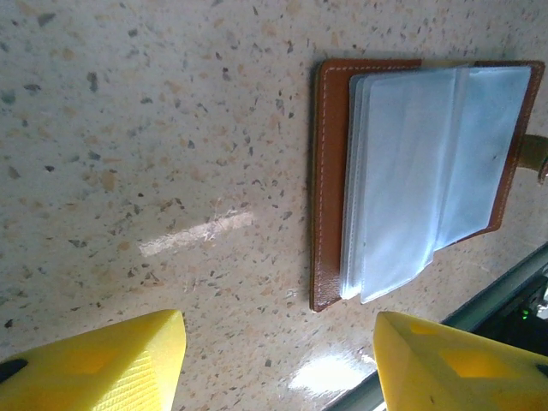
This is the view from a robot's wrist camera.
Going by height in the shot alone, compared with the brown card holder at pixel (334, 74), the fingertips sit lower.
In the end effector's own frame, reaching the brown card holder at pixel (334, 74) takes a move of 1.8 centimeters to the right, 6.1 centimeters up and 5.4 centimeters forward.
